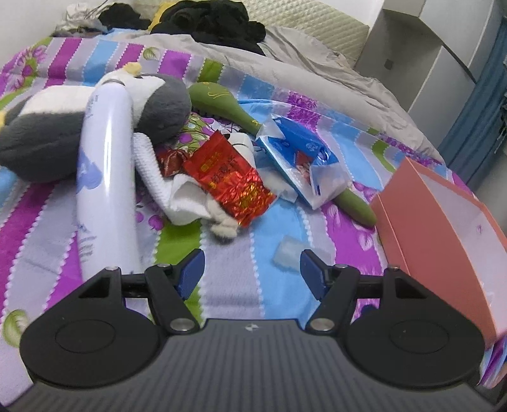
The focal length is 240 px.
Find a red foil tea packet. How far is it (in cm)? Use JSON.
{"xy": [222, 172], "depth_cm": 26.6}
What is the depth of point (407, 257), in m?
0.275
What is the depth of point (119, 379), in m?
0.034
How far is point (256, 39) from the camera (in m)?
0.833
